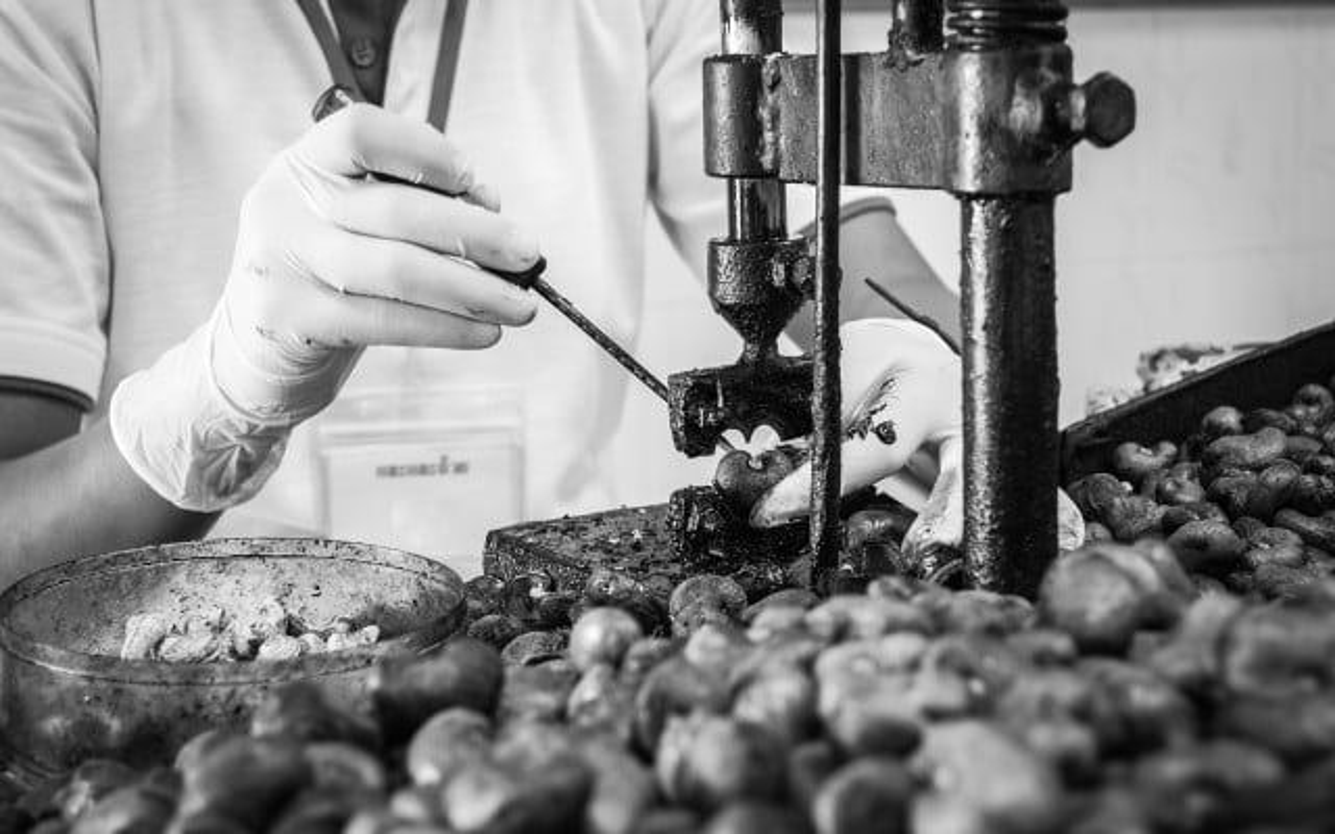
Measured in 3D, the distance from the white latex glove at (324, 301) to point (597, 40) is 0.40 metres.
Measured in 3D, the distance from point (359, 459) to point (247, 94) is 0.22 metres.
The distance from the camera to the white latex glove at (324, 301) is 0.97 metres.
Point (253, 361) appears at a camera distance of 0.99 metres.
